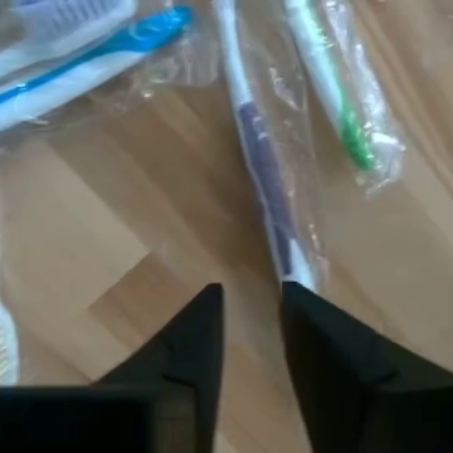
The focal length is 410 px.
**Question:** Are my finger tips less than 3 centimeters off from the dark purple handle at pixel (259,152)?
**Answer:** Nope.

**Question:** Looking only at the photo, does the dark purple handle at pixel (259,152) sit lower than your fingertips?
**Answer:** Nope.

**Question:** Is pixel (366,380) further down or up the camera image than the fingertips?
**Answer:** Down.

